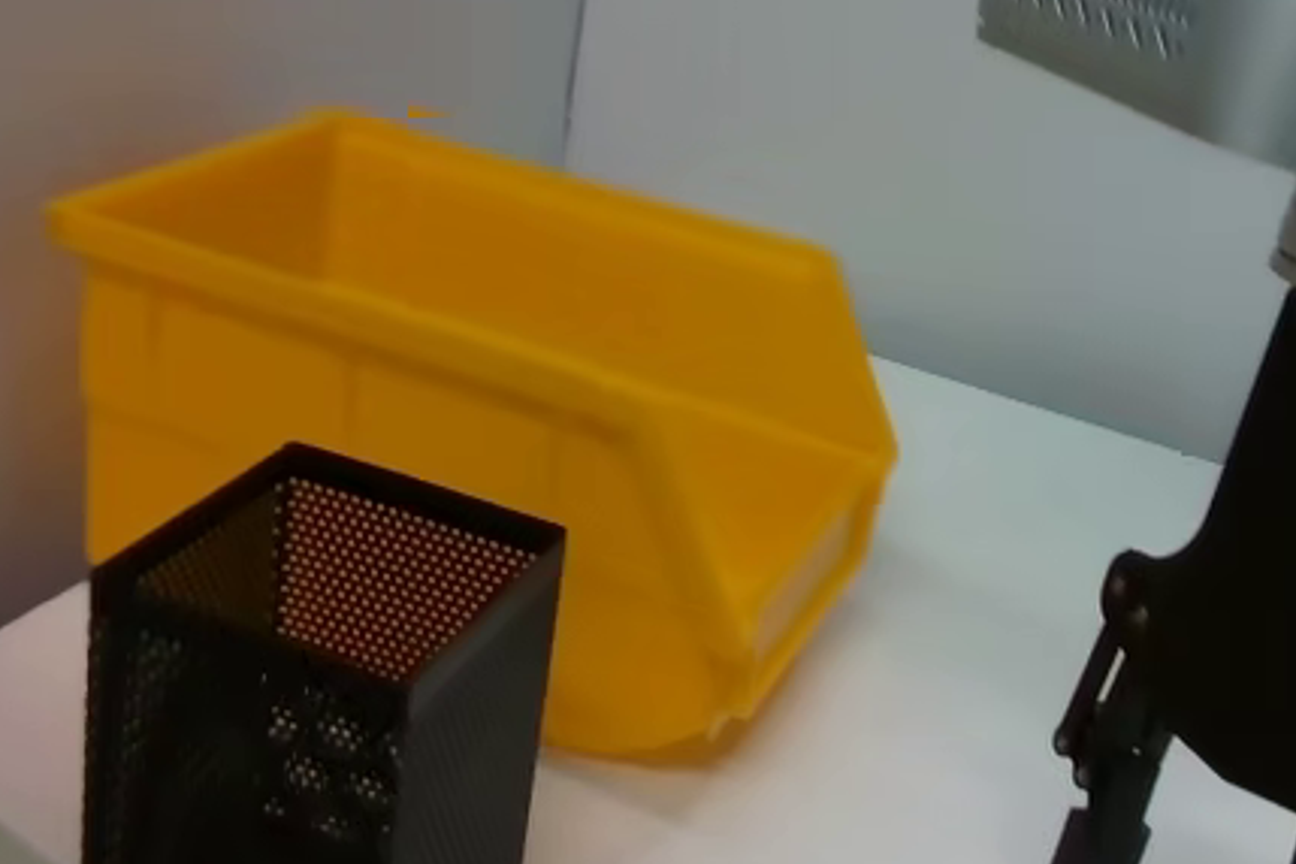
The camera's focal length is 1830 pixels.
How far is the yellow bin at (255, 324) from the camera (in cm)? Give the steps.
Actual span ≈ 24.0 cm
Opposite edges: (83, 319), (866, 548)
Span in pixels = √((866 - 83)² + (548 - 319)²) = 816 px
Depth = focal length · actual span / span in pixels = 1830 · 24.0 / 816 = 53.8 cm
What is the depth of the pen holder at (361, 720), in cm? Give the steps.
Actual span ≈ 9.5 cm
Opposite edges: (89, 709), (539, 728)
Span in pixels = √((539 - 89)² + (728 - 709)²) = 450 px
Depth = focal length · actual span / span in pixels = 1830 · 9.5 / 450 = 38.6 cm
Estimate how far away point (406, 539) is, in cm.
41.8
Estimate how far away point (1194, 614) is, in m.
0.38
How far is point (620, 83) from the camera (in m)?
0.86
